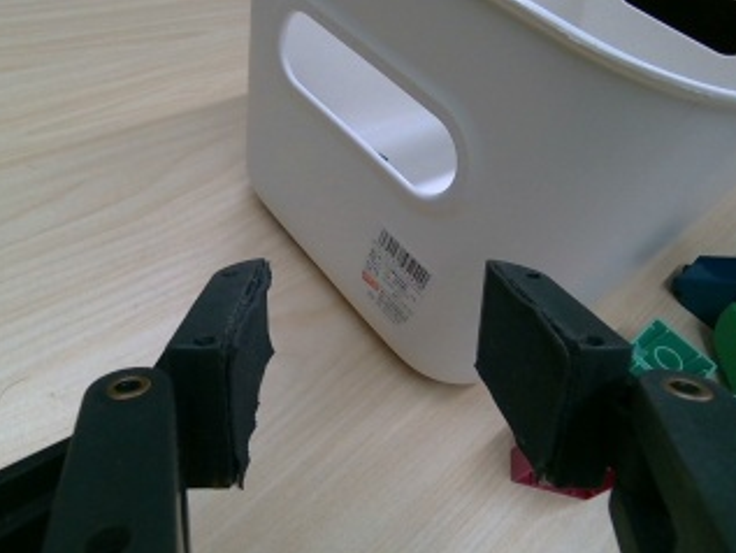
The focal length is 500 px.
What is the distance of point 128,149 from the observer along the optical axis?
0.260m

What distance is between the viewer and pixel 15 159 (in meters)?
0.237

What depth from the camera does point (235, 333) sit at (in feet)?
0.256

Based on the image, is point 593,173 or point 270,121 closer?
point 593,173

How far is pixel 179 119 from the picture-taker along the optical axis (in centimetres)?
28.5

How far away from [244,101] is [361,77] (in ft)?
0.253

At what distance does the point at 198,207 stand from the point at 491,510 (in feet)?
0.613

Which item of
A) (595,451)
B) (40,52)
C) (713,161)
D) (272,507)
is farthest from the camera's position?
(40,52)

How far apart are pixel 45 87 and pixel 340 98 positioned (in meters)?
0.171

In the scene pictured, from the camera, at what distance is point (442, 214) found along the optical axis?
0.497ft

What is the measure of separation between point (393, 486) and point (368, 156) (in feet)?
0.390

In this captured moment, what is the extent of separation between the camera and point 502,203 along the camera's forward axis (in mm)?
136

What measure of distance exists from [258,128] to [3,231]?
0.123 metres

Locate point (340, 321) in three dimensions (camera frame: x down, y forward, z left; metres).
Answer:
(0.020, 0.226, 0.013)

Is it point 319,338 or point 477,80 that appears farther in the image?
point 319,338

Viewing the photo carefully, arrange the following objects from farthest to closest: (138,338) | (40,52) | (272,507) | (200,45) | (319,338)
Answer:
(200,45) > (40,52) > (319,338) > (138,338) > (272,507)

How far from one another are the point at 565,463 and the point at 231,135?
0.260 metres

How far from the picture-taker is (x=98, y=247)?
218mm

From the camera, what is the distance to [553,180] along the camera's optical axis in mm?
124

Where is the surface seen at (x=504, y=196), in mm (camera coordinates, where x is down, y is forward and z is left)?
(-21, 135, -36)

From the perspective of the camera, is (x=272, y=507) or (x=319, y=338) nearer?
(x=272, y=507)

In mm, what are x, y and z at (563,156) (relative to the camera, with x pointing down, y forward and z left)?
(-28, 119, -45)

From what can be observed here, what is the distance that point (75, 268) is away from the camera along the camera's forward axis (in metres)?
0.208
